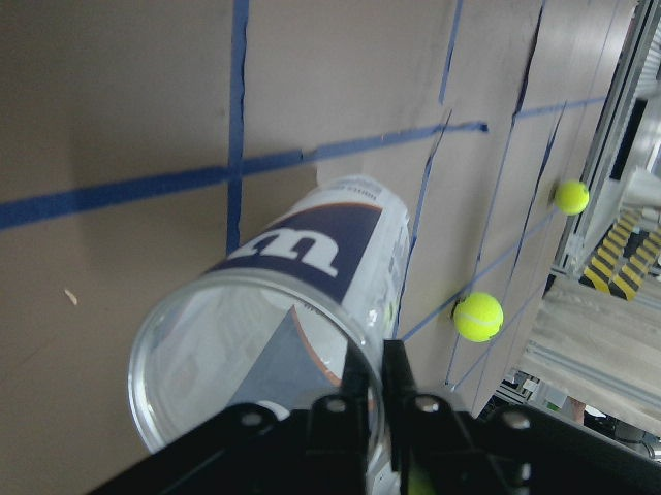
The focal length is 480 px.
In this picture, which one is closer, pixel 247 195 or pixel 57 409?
pixel 57 409

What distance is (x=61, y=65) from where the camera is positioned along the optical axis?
17.3cm

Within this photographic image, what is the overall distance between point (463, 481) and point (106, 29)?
0.628ft

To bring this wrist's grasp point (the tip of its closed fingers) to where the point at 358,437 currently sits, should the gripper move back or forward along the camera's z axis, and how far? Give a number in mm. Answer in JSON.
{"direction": "back", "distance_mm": 64}

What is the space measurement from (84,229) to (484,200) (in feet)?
1.756

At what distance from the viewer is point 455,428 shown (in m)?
0.100

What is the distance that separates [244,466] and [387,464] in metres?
0.073

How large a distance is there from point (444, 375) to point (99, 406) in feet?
2.099

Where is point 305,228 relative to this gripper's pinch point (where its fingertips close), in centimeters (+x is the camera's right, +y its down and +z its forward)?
(-2.5, -4.6, 3.4)

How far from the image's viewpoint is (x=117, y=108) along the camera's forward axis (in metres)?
0.195

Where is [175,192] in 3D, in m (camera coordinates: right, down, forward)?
(-0.079, -0.026, 0.232)

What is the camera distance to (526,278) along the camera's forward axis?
1.101 m

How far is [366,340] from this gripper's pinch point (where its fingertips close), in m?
0.022

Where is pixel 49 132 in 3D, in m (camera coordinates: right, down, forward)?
(-0.107, -0.042, 0.178)

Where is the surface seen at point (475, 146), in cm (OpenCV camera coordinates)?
(15.4, -11.1, 54.3)

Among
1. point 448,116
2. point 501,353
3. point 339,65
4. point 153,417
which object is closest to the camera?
point 153,417

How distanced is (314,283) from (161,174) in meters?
0.113

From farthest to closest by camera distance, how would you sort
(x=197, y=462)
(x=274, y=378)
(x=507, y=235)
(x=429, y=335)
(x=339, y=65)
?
(x=507, y=235), (x=429, y=335), (x=339, y=65), (x=274, y=378), (x=197, y=462)

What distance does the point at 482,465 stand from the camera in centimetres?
8.2

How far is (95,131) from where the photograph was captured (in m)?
0.191

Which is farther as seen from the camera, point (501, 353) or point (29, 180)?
point (501, 353)

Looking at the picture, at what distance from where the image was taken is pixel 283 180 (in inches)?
11.60

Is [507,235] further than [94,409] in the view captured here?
Yes

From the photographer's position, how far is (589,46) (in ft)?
2.737

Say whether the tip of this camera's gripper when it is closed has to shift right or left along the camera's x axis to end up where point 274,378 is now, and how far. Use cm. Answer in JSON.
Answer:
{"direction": "left", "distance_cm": 3.9}

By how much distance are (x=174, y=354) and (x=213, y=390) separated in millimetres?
24

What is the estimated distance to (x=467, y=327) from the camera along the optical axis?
666 mm
